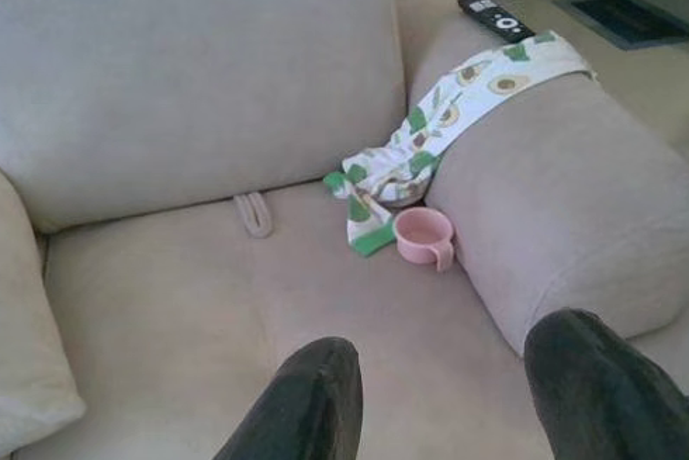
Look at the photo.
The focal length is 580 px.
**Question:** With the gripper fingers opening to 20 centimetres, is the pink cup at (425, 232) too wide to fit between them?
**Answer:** no

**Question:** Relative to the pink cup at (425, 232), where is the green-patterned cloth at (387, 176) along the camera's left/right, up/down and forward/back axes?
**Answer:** 5.0 centimetres left, 8.7 centimetres up and 6.9 centimetres forward

